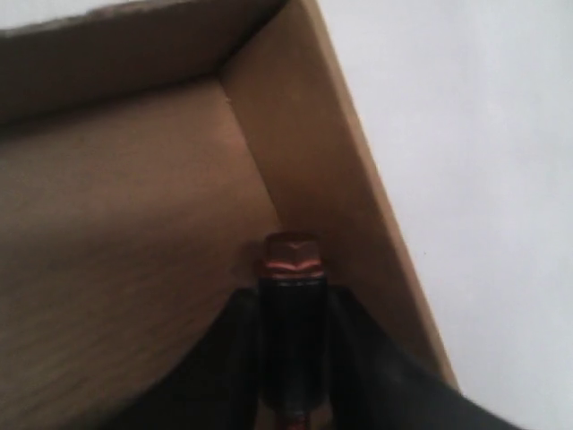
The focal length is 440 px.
So how far away from us is point column 120, row 313 in this picture in centimetres? A rough figure will do. roughly 12 centimetres
What's the distance from my viewpoint to the box seen at column 340, row 179 in centimetres? A rough figure will do. roughly 12 centimetres
Depth of point column 318, row 116 from the viewer in centimetres? A rough figure will do. roughly 12 centimetres
